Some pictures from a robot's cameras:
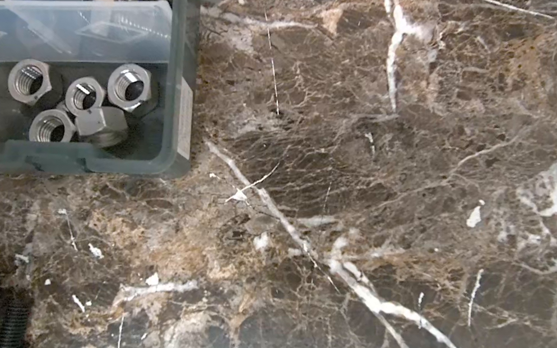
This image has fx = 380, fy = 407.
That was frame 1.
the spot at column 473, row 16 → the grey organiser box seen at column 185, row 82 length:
6 inches
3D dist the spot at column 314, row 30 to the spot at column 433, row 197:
4 inches
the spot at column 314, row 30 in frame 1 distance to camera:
9 inches
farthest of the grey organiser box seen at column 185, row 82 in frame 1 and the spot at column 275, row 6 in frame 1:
the spot at column 275, row 6 in frame 1
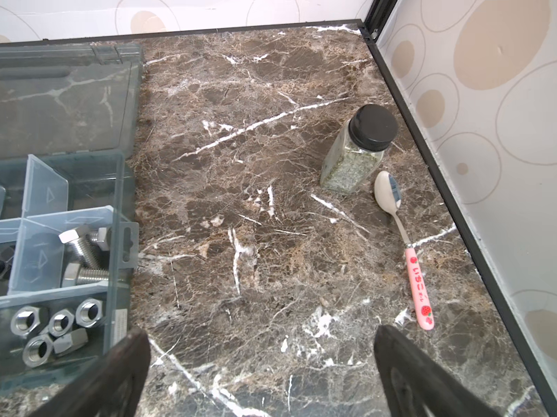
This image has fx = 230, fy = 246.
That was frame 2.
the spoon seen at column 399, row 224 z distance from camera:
12 inches
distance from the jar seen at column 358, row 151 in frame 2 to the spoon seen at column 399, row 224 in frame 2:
5 inches
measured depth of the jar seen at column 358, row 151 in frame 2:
9 inches
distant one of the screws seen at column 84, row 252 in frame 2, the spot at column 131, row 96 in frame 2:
the spot at column 131, row 96 in frame 2
